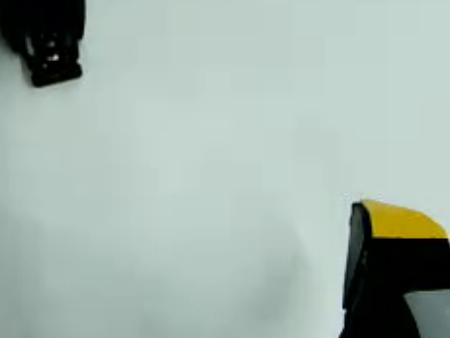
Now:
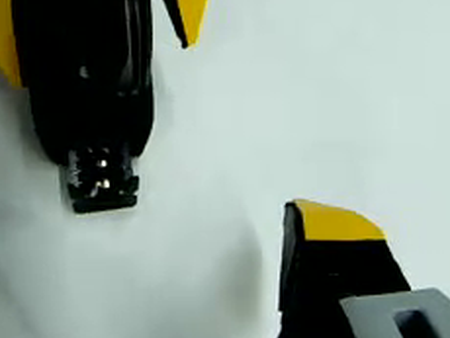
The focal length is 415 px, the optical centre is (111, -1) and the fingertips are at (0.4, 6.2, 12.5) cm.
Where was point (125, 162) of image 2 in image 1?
[68, 41]
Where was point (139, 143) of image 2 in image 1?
[79, 27]
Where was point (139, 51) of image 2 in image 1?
out of view
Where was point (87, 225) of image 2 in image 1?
[44, 97]
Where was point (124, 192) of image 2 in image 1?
[71, 65]
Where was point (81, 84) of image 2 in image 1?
out of view
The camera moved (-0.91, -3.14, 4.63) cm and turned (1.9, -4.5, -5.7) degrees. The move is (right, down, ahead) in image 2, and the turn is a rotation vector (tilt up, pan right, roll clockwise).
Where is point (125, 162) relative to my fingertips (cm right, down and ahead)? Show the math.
Same point in image 1: (68, 41)
Lens distortion: too large to triangulate
Depth by eye ≈ 14.8 cm
Right of the camera ≈ 0.5 cm
Down from the camera ≈ 6.1 cm
Offset = (right, down, depth) - fingertips = (0.5, 6.1, 14.8) - (0.4, 6.2, 12.5) = (0.1, -0.1, 2.3) cm
Between the fingers? no
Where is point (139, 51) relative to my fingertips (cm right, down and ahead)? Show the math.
Same point in image 1: out of view, so can't triangulate
Depth by eye ≈ 13.2 cm
Right of the camera = (x - centre x) × depth / focal length = (139 - 111) × 13.2 / 415 = 0.9 cm
Down from the camera = (y - centre y) × depth / focal length = (51 - (-1)) × 13.2 / 415 = 1.7 cm
Offset = (right, down, depth) - fingertips = (0.9, 1.7, 13.2) - (0.4, 6.2, 12.5) = (0.5, -4.5, 0.7) cm
Between the fingers? no
